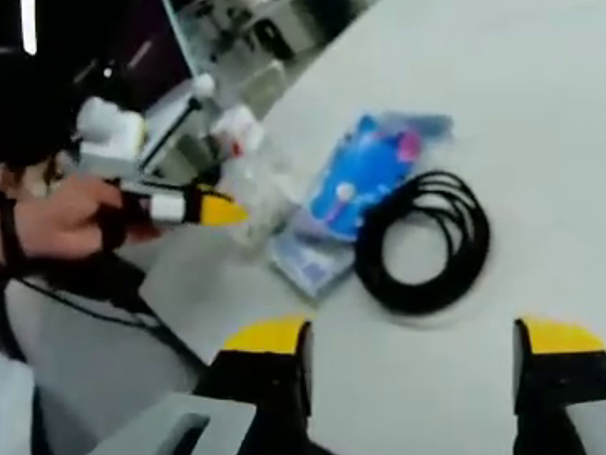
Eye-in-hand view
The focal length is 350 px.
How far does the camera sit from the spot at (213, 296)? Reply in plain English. The distance between the lens and the spot at (213, 296) is 41.8 cm.
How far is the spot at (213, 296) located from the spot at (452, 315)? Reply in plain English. The spot at (452, 315) lies at a distance from the spot at (213, 296) of about 28.8 cm.
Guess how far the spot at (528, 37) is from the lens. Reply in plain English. The depth of the spot at (528, 37) is 34.9 cm.
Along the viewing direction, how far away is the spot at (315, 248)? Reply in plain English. The spot at (315, 248) lies at roughly 33.6 cm from the camera.
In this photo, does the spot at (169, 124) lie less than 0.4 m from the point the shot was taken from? no
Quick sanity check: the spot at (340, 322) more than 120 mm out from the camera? yes
